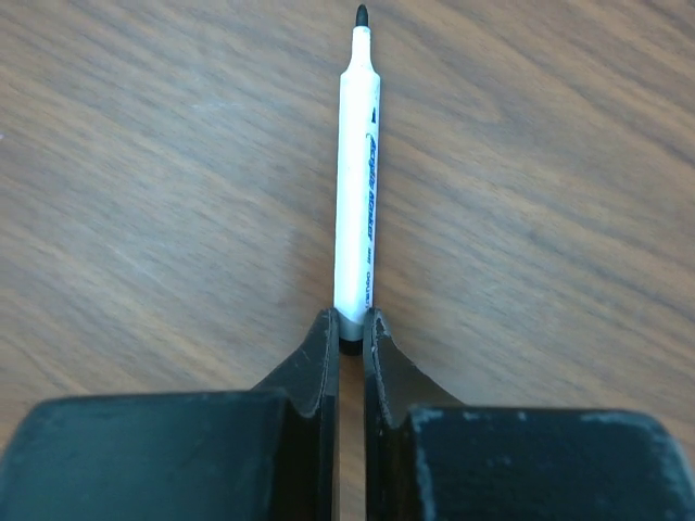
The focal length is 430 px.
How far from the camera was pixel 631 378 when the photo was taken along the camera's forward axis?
0.154 metres

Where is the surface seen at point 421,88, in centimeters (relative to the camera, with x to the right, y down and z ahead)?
(2.2, -5.9, 14.0)

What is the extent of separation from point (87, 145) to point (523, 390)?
6.95 inches

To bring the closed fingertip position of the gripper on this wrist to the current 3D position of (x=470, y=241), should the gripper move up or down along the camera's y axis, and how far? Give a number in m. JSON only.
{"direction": "up", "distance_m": 0.027}

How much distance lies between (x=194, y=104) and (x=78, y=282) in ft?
0.250

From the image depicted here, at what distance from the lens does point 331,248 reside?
14.9cm

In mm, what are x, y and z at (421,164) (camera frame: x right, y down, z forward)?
(22, -35, 144)

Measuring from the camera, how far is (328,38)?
0.455ft

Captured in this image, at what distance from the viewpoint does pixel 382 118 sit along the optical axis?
5.59 inches

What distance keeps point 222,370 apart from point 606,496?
0.474ft

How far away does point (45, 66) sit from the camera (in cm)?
14.2

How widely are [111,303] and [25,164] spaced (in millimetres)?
56

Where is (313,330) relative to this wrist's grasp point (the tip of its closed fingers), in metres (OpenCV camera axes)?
(-0.010, 0.000, -0.031)

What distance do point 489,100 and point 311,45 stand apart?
0.201 feet

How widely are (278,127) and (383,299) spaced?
0.069 meters

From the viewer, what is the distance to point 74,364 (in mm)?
157

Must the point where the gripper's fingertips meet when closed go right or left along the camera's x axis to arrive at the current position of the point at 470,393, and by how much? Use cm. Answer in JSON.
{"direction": "right", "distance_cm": 4.3}

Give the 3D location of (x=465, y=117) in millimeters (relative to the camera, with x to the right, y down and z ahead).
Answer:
(36, -50, 142)

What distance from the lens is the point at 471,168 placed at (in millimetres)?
144

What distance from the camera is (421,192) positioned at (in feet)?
0.477

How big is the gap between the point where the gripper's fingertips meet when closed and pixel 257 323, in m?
0.034

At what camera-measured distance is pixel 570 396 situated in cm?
15.5
